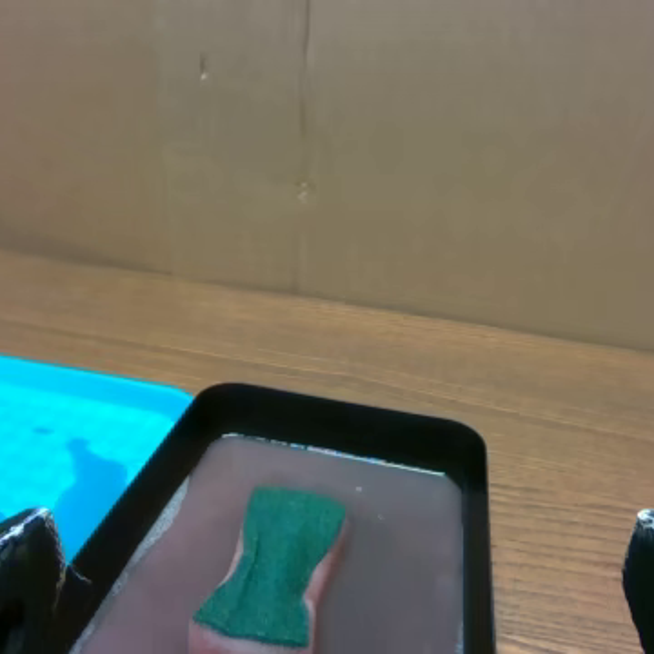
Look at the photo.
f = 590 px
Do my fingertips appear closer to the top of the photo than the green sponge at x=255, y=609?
Yes.
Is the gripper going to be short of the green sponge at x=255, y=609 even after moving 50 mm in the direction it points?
Yes
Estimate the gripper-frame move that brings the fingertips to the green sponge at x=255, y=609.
Using the gripper's own axes, the move from the fingertips to the green sponge at x=255, y=609 is 1.6 in to the left, 6.3 in down and 4.7 in forward.
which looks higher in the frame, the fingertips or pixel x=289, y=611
The fingertips are higher in the frame.
